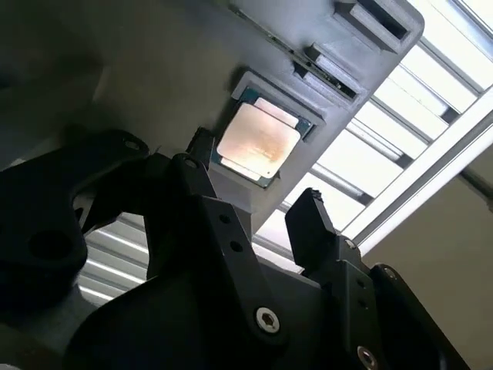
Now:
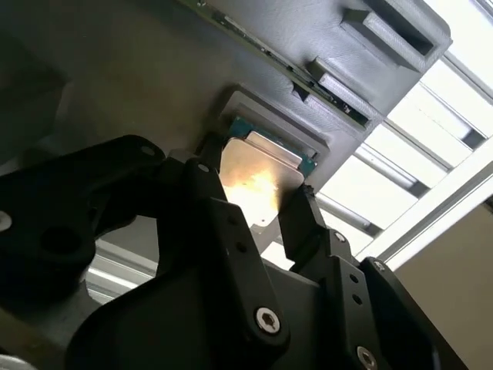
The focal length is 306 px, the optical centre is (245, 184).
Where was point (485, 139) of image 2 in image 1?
[459, 114]
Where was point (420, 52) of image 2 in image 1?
[396, 36]
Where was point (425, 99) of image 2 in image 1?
[407, 80]
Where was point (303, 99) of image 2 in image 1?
[303, 77]
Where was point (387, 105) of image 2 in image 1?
[373, 83]
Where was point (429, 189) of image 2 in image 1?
[413, 160]
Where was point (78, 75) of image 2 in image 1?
[115, 59]
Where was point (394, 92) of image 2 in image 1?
[379, 73]
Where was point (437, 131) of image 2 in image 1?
[417, 108]
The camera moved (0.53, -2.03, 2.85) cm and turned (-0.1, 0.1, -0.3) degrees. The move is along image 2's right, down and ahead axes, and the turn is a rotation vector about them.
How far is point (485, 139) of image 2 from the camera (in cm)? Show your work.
Match in image 1: (459, 114)
Lens distortion: small
Corrected for the turn = (459, 114) rotated by (0.1, -0.1, 0.3) degrees = (459, 115)
Disparity in x = 459 - 485 = -26 px
Pixels from centre = 459 - 245 = 214 px
Depth = (focal length · move right - pixels from centre · move ahead) / disparity = (306 · 0.53 - 214 · 2.85) / (-26) = (162.18 - 609.9) / (-26) = -447.72 / (-26) = 17.2 cm
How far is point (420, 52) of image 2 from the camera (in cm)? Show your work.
Match in image 1: (396, 36)
Lens distortion: small
Corrected for the turn = (396, 36) rotated by (0.1, -0.1, 0.3) degrees = (396, 36)
Disparity in x = 396 - 420 = -24 px
Pixels from centre = 396 - 245 = 151 px
Depth = (focal length · move right - pixels from centre · move ahead) / disparity = (306 · 0.53 - 151 · 2.85) / (-24) = (162.18 - 430.35) / (-24) = -268.17 / (-24) = 11.2 cm
